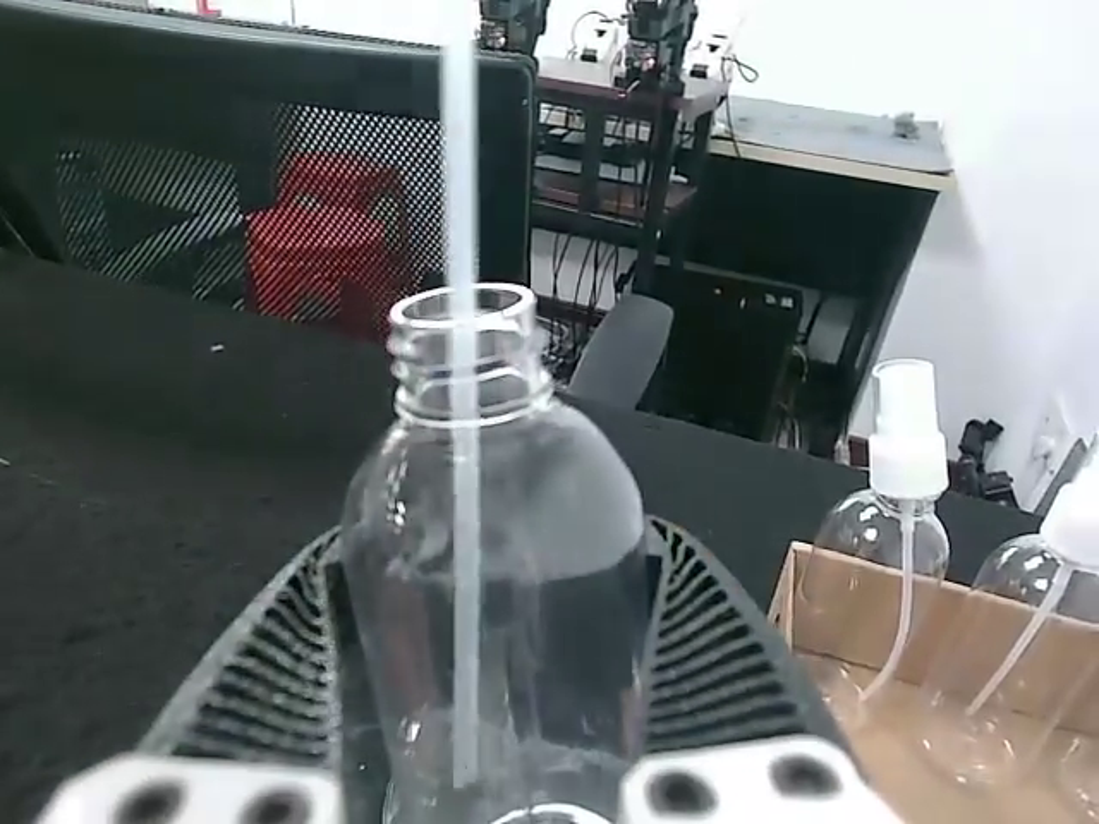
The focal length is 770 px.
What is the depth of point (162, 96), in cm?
69.2
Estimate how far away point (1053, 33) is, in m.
1.31
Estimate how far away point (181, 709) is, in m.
0.09
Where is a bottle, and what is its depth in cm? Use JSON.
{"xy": [552, 618], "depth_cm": 10.8}
